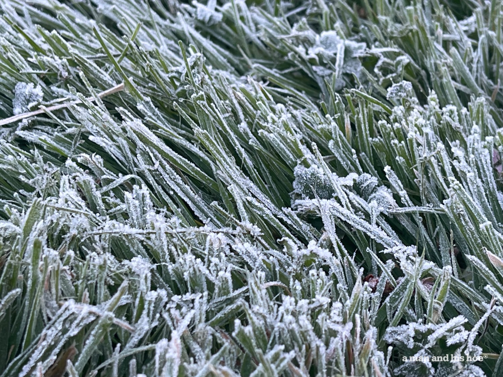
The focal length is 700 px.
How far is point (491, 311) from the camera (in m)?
0.22
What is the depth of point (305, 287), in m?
0.23
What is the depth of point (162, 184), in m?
0.26
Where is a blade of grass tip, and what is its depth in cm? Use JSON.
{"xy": [118, 67], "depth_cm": 28.1}
